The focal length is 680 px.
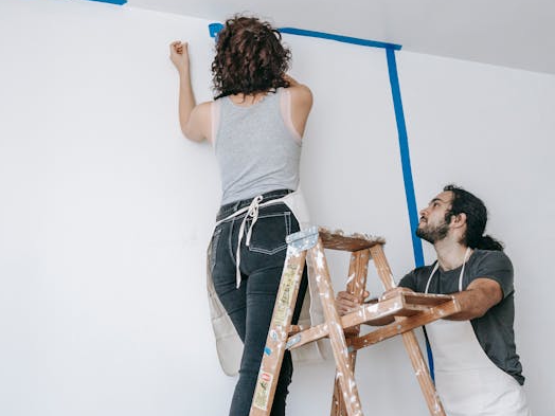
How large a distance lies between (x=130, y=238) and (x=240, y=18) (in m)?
0.82

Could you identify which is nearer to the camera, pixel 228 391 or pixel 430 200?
pixel 228 391

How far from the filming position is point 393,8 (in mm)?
2838

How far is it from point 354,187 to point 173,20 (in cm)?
96

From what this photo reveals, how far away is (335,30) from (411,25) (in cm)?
34

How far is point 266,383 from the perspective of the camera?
66.0 inches

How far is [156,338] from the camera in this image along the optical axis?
2.20m

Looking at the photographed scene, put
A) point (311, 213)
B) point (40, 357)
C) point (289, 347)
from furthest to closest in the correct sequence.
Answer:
1. point (311, 213)
2. point (40, 357)
3. point (289, 347)

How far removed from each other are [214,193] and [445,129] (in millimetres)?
1188

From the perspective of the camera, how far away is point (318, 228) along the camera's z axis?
1755mm

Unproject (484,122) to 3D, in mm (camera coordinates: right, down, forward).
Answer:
(959, -397, 3176)

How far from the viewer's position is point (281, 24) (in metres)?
2.82

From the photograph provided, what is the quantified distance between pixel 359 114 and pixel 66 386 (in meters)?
1.59

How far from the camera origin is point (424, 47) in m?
3.12

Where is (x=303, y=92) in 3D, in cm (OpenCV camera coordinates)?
(8, -36, 216)

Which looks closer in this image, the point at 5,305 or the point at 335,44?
the point at 5,305

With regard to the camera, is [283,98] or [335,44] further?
[335,44]

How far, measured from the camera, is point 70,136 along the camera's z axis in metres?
2.32

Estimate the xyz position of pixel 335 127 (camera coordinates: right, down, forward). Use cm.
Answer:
(24, -33, 280)

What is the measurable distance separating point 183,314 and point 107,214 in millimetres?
421

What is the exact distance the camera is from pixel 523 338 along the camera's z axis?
286 centimetres

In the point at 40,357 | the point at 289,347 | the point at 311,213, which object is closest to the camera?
the point at 289,347

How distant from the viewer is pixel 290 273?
5.69 ft
